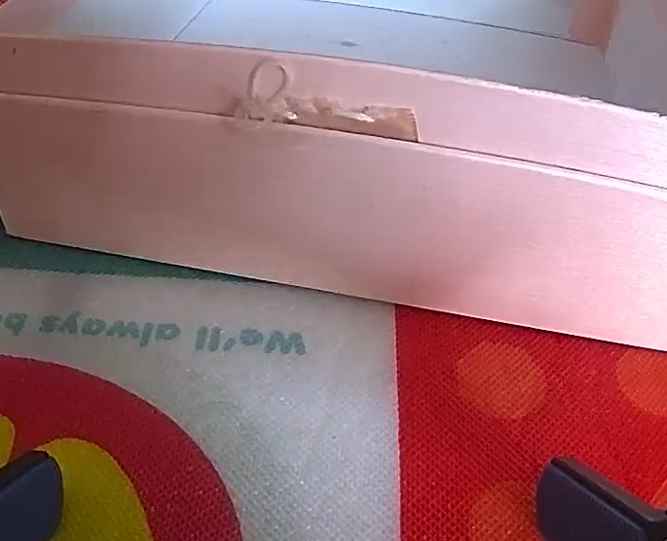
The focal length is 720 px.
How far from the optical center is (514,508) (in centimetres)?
14.9

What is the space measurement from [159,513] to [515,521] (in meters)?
0.076

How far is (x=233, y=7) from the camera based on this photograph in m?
0.321

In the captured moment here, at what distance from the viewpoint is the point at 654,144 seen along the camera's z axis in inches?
5.70

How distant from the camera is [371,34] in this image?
0.307 m

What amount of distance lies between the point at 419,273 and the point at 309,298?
31mm

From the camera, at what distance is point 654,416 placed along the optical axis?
16.7cm

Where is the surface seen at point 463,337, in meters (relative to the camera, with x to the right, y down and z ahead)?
(0.033, 0.017, 0.184)

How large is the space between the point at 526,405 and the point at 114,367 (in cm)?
10.0

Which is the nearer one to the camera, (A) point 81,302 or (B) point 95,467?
(B) point 95,467

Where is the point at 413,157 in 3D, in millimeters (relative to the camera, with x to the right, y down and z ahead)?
(18, -25, 159)

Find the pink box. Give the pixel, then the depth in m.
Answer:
(348,209), 0.171 m

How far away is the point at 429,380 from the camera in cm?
17.4

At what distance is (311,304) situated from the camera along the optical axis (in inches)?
7.50

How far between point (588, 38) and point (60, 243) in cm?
24.9

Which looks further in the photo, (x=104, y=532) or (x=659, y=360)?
(x=659, y=360)

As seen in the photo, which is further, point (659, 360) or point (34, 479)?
point (659, 360)

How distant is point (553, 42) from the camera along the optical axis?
31.7cm
